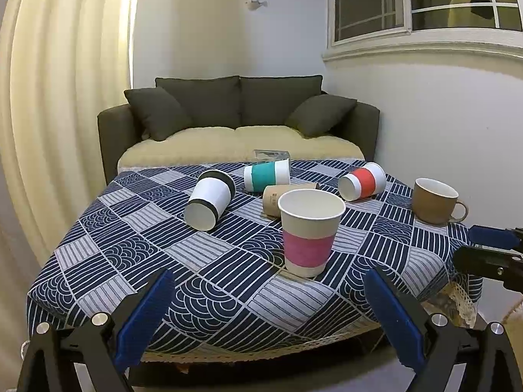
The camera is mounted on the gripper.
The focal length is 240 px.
1. Which side of the image has the brown mug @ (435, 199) in it, left or right?
Right
2. If I exchange the positions of the brown mug and the teal-banded cup @ (260, 176), which way does the teal-banded cup @ (260, 176) travel in this photo, right or left?
Right
3. In pixel coordinates, is x of the teal-banded cup @ (260, 176) minus x of the red-banded cup @ (366, 181) positive or negative?
Negative
